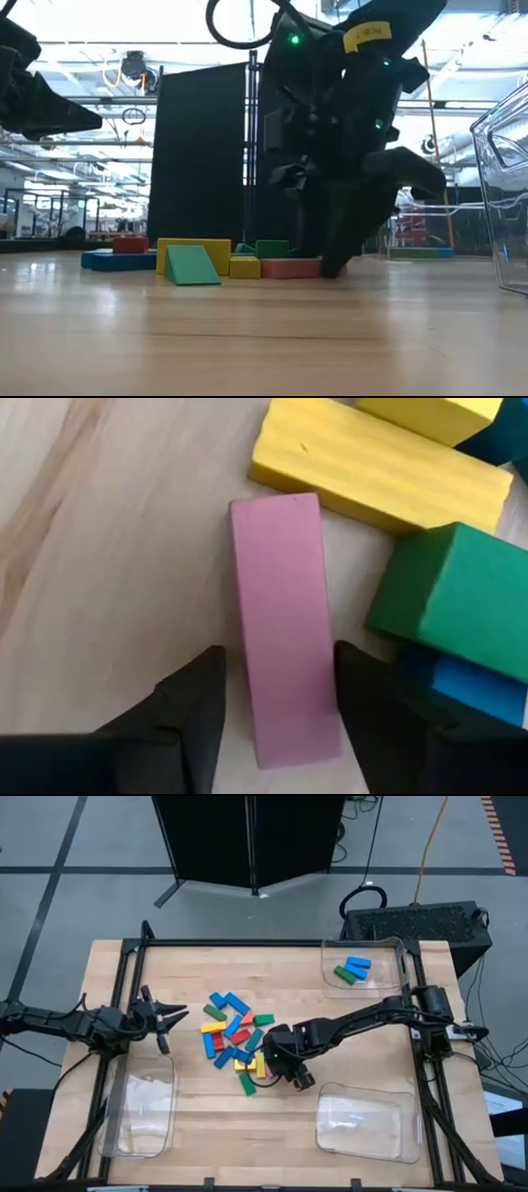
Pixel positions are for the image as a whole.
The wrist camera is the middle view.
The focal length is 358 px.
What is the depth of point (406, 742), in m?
0.066
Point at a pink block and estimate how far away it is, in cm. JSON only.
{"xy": [284, 618], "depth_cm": 9.5}
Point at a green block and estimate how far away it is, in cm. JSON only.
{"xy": [487, 607], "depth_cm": 8.4}
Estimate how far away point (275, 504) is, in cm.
9.4
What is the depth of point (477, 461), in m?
0.096
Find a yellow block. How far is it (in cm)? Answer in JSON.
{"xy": [375, 470], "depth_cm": 9.5}
